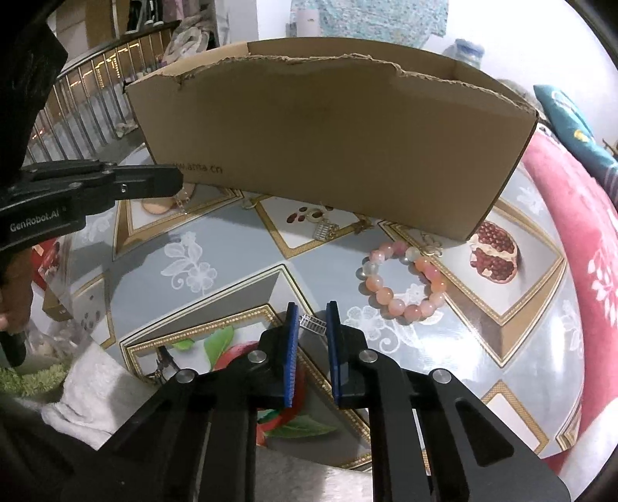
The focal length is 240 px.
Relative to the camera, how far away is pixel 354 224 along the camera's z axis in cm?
16.6

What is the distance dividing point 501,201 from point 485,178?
100 millimetres

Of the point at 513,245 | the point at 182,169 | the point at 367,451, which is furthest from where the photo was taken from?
the point at 182,169

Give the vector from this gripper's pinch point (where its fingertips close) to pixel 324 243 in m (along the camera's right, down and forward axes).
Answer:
(0.005, -0.044, 0.027)

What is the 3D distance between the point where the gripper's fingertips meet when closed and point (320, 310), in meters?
0.005

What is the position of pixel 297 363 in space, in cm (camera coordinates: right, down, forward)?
(-1.0, 5.6, 11.2)

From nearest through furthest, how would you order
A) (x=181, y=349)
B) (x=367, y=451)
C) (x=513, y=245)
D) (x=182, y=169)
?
1. (x=367, y=451)
2. (x=181, y=349)
3. (x=513, y=245)
4. (x=182, y=169)

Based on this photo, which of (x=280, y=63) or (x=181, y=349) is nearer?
(x=280, y=63)

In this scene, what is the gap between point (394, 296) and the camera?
0.439 feet

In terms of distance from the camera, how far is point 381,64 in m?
0.08

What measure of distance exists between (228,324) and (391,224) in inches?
5.07

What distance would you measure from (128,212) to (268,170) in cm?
15.6

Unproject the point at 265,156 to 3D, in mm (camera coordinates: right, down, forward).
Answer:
(-35, -67, 151)

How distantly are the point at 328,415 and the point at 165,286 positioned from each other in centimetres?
12.8

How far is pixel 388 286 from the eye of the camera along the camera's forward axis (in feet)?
0.45

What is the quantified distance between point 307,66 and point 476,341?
180 millimetres

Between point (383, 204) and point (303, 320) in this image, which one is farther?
point (383, 204)

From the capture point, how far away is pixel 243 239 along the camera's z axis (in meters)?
0.16

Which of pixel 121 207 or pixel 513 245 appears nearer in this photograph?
pixel 513 245

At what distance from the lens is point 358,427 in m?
0.09

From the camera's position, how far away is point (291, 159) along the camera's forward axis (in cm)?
14.7

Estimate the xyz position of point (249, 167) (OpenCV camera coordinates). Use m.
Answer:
(-0.049, -0.064, 0.164)

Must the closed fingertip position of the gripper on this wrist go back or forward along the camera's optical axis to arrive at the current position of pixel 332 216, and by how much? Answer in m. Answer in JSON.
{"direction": "forward", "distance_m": 0.041}

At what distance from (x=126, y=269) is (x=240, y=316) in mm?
110

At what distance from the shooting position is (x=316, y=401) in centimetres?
10.1

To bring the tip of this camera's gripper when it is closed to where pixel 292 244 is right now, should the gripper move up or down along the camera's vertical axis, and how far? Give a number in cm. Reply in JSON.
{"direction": "up", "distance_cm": 4.3}

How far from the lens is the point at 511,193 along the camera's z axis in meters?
0.18
